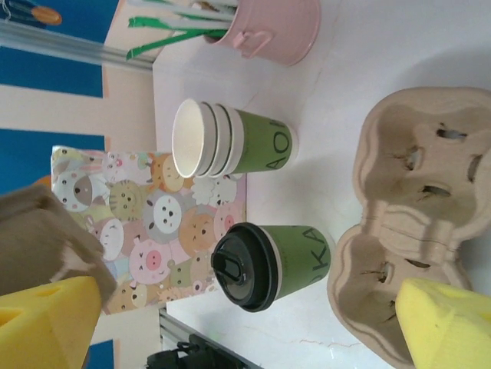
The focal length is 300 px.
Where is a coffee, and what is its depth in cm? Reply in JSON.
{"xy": [295, 262], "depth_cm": 29.6}
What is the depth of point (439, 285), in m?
0.084
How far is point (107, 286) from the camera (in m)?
0.158
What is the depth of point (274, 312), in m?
0.437
